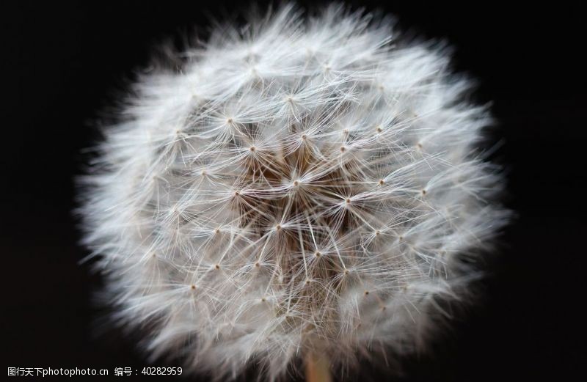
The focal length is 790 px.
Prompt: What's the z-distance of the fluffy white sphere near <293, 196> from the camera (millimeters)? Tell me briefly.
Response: In this image, the depth of the fluffy white sphere near <293, 196> is roughly 77 mm.

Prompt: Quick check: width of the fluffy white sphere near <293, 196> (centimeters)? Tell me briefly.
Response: For the fluffy white sphere near <293, 196>, the width is 4.3 cm.

